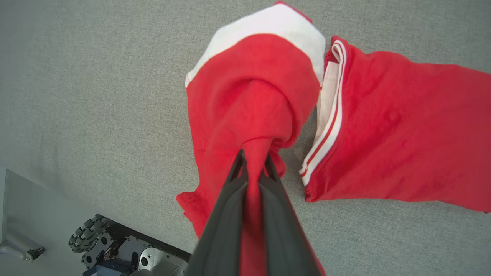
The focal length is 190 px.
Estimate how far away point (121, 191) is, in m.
0.27
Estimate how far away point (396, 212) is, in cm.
20.3
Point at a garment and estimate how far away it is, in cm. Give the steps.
Pixel: (401, 150)
Endpoints: (395, 198), (403, 56)
Apparent span = √((403 - 395)² + (198 - 56)²) = 142 px
True span ≈ 14.9 cm
Depth = focal length × true span / apparent span = 190 × 14.9 / 142 = 19.9 cm
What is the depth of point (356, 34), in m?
0.21
